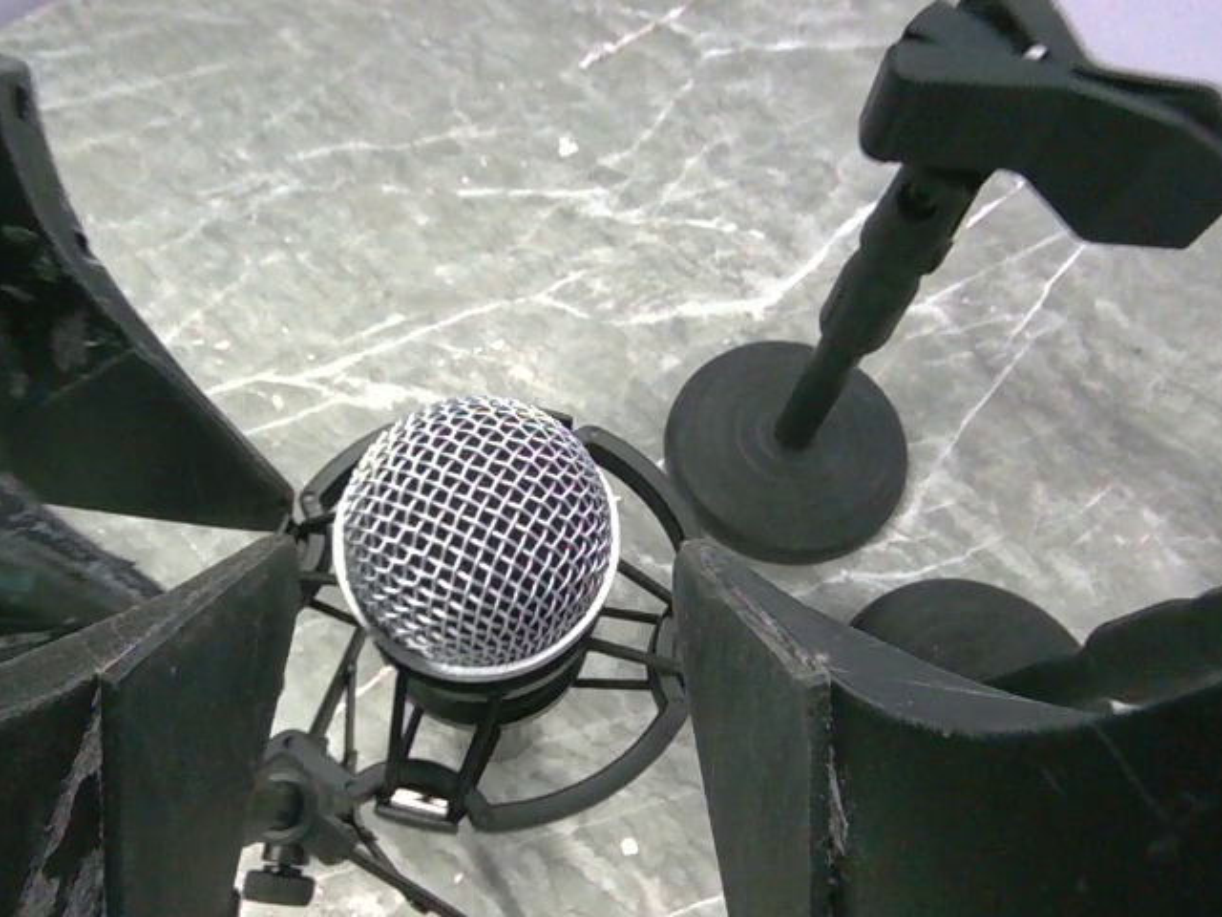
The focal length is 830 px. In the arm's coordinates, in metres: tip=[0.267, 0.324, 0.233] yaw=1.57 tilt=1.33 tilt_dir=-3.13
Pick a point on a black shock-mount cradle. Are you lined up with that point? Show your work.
Black shock-mount cradle: pixel (993, 100)
Where the gripper would land if lowered vertically: (485, 558)
Gap right in the image ≈ 0.114 m
Gap up in the image ≈ 0.104 m
Image right, in the arm's axes = (cos(yaw), sin(yaw)) = (cos(1.57), sin(1.57)) = (0.001, 1.000)
Image up, in the arm's axes = (-sin(yaw), cos(yaw)) = (-1.000, 0.001)
Move = gap right · image right + gap up · image up = 0.114 · (0.001, 1.000) + 0.104 · (-1.000, 0.001) = (-0.104, 0.114) m
Target = tip + move = (0.267, 0.324) + (-0.104, 0.114) = (0.163, 0.438) m
Distance to move = √((-0.104)² + 0.114²) = 0.154 m
Lined up (within 0.02 m)? 0.154 ≥ 0.02, so no
